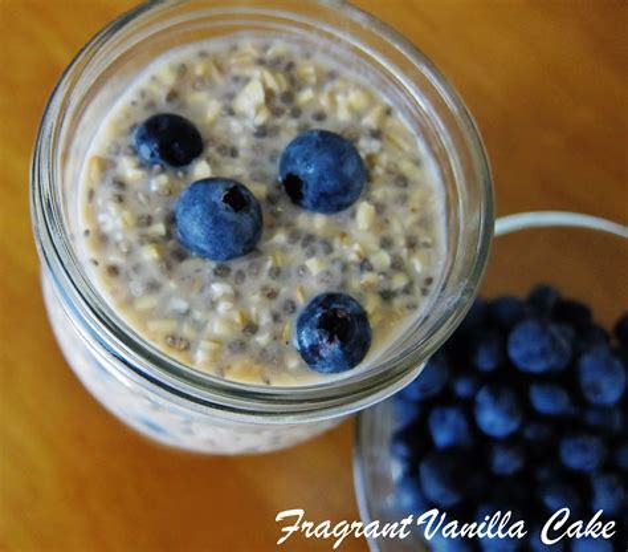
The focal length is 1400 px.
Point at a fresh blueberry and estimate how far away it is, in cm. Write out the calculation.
Location: (322, 171)
Endpoints: (284, 150), (361, 193)
Apparent size = sqrt((361 - 284)^2 + (193 - 150)^2) = 88 px
True size: about 1.6 cm
Depth = focal length * true size / apparent size = 1400 * 1.6 / 88 = 25.5 cm
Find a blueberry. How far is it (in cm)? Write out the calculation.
Location: (217, 219)
Endpoints: (175, 206), (260, 232)
Apparent size = sqrt((260 - 175)^2 + (232 - 206)^2) = 89 px
True size: about 1.6 cm
Depth = focal length * true size / apparent size = 1400 * 1.6 / 89 = 25.2 cm
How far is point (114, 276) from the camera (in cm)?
25.6
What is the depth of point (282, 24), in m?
0.29
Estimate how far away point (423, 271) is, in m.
0.27
